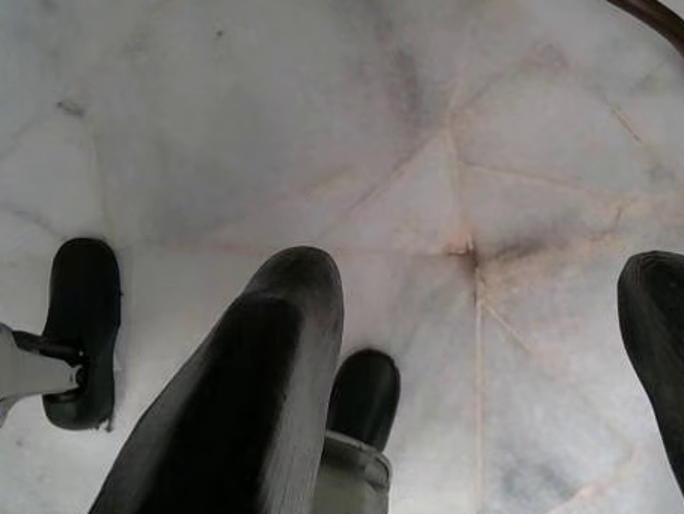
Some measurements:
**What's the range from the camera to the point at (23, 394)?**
50.7 centimetres

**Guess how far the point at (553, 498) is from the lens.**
61.8 centimetres

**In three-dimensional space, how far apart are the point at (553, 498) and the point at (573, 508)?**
2.3 centimetres

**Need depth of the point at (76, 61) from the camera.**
69.2 centimetres

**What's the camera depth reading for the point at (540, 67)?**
63.4 centimetres

